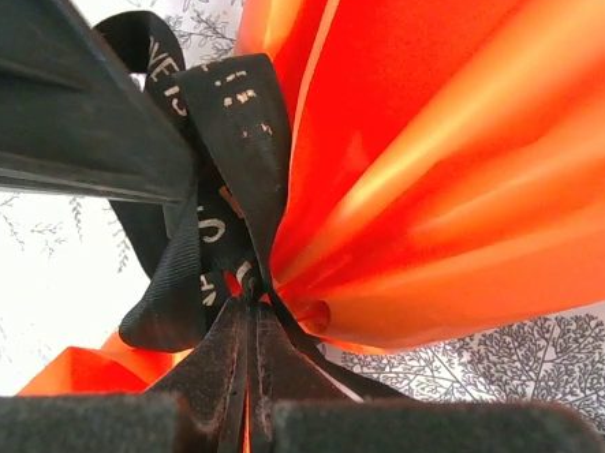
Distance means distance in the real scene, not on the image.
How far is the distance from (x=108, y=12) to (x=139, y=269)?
0.13 m

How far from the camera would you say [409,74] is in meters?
0.20

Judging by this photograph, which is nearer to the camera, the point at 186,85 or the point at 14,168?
the point at 14,168

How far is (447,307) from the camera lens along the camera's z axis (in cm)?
13.8

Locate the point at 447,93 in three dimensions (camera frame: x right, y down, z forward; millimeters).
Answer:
(33, -31, 128)

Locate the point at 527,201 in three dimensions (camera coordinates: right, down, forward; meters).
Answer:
(0.050, -0.006, 0.125)

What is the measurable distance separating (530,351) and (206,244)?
118 mm

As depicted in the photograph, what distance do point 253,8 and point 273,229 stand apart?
2.72 inches

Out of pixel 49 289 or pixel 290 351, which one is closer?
pixel 290 351

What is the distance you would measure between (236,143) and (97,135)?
35 millimetres

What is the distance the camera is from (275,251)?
0.14 meters

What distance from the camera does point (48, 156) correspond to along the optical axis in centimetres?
12.4

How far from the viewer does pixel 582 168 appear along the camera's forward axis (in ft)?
0.40

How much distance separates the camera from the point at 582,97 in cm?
11.9

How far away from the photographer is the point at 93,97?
129 millimetres

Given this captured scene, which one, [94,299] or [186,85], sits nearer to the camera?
[186,85]

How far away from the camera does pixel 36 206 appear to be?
27.4 cm
